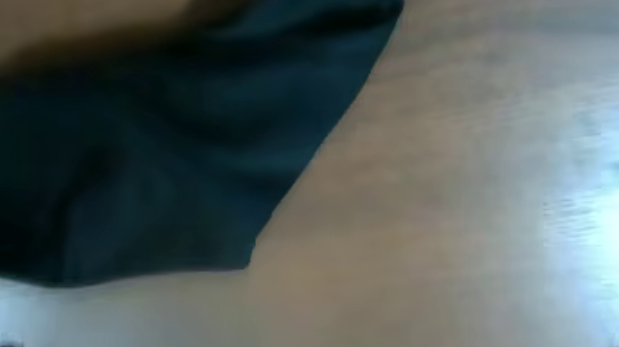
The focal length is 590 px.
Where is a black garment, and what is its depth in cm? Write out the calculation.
Position in the image: (103, 169)
Endpoints: (38, 74), (115, 278)
Apparent size = sqrt((115 - 38)^2 + (278 - 74)^2) = 218 px
Actual size ≈ 9.5 cm
Distance from the camera = focal length * actual size / apparent size = 590 * 9.5 / 218 = 25.7 cm
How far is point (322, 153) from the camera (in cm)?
24.5
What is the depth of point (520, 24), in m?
0.213
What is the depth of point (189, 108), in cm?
23.1
